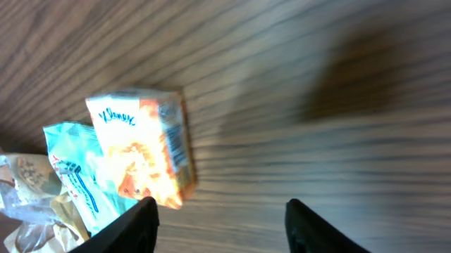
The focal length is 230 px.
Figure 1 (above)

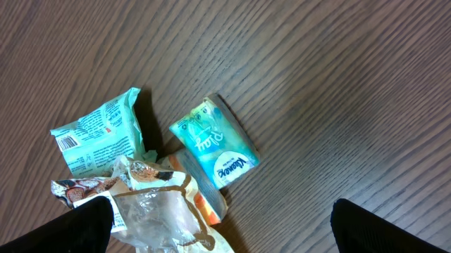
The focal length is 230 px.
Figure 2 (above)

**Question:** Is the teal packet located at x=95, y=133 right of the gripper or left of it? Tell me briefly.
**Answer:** The answer is left.

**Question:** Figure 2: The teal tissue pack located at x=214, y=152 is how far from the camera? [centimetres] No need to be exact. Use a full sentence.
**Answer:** The camera is 20 centimetres from the teal tissue pack located at x=214, y=152.

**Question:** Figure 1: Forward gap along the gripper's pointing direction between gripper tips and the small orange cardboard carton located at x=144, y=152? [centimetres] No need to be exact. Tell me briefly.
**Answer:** About 5 centimetres, forward only.

